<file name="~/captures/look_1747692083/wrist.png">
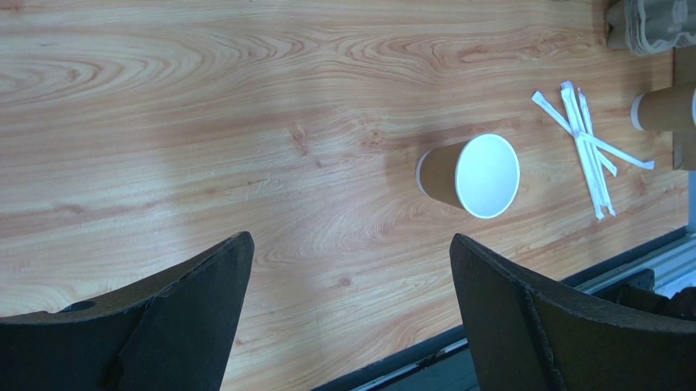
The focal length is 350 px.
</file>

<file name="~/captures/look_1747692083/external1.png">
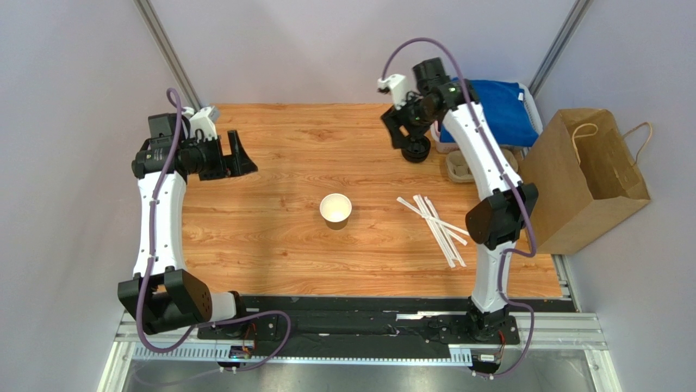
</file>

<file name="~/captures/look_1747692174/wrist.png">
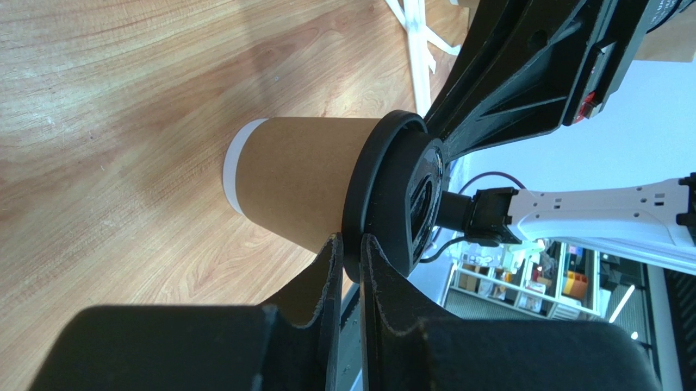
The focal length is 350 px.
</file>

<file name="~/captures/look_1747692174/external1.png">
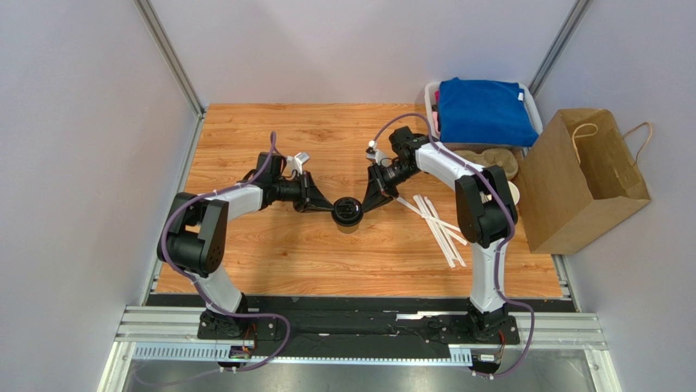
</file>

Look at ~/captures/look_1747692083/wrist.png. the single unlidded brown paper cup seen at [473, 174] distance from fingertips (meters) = 0.254
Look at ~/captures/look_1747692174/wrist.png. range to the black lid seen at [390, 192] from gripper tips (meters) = 0.027
